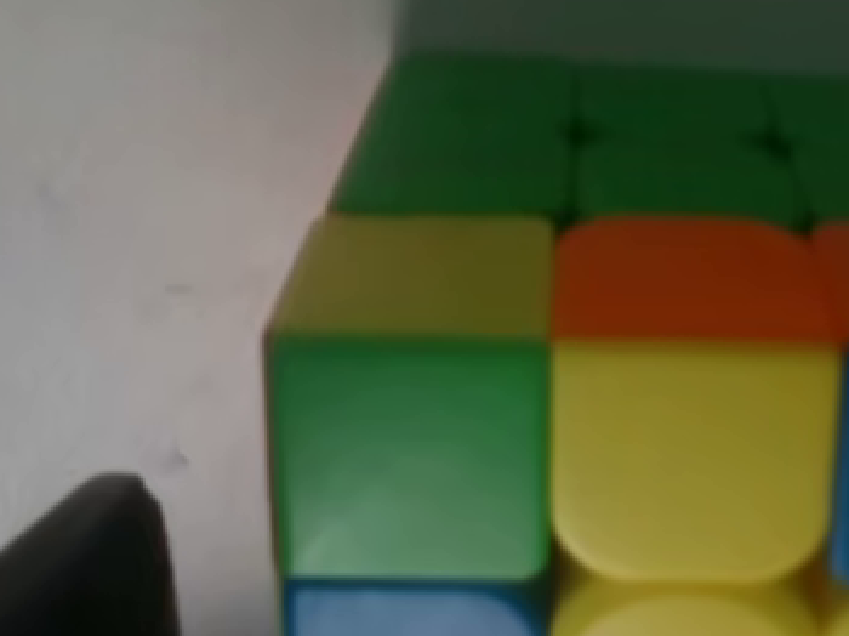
Compute the depth of the cube at [687, 409] in camera coordinates. (in millimetres) -> 102
I'd like to know the width of the cube at [687, 409]. (in millimetres) -> 20
